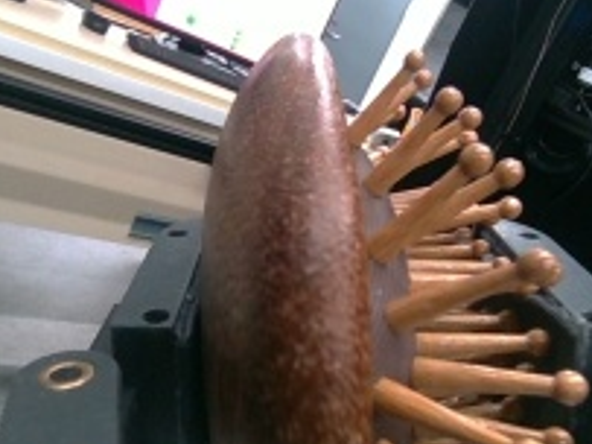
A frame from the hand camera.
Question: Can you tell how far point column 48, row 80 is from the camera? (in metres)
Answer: The depth is 1.219 metres.

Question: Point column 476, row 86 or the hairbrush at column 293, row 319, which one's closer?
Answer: The hairbrush at column 293, row 319 is the nearer one.

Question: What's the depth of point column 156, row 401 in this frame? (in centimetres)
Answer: Roughly 8.0 centimetres from the viewpoint.

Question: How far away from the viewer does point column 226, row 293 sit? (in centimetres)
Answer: Somewhere near 7.4 centimetres.

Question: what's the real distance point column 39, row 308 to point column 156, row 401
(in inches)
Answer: Around 70.1 inches, point to point.

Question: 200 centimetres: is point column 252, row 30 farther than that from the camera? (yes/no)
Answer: No

